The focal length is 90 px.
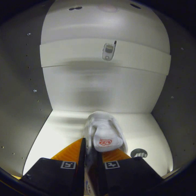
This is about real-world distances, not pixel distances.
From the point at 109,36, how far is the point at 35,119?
0.918 ft

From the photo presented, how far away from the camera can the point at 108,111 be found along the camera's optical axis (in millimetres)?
269

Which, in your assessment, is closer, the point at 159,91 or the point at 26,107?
the point at 26,107

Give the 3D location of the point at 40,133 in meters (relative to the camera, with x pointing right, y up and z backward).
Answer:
(-0.149, -0.105, -0.182)

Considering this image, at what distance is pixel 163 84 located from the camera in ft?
0.686

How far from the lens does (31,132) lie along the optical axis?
14.9 centimetres

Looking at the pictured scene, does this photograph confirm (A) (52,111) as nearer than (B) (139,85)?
No

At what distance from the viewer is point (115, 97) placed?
0.782ft

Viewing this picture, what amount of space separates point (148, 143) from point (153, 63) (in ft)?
0.750

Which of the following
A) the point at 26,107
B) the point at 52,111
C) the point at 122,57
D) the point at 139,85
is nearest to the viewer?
the point at 26,107

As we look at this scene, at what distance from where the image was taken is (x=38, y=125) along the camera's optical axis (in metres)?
0.182

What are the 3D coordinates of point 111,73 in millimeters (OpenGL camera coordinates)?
(31, 65, -201)

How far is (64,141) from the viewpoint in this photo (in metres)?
0.173

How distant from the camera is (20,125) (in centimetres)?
11.6

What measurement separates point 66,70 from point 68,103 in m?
0.111

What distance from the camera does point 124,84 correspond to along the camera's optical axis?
0.711ft

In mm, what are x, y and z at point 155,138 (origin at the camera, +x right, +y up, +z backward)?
(158, -122, -182)

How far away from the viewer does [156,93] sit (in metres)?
0.229

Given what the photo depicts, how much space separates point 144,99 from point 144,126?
8.8 cm

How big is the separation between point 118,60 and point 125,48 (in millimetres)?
39

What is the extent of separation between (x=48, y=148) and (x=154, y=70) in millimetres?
335

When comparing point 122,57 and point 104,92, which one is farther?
point 104,92

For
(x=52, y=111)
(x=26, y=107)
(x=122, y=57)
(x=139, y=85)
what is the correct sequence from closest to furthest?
(x=26, y=107), (x=122, y=57), (x=139, y=85), (x=52, y=111)
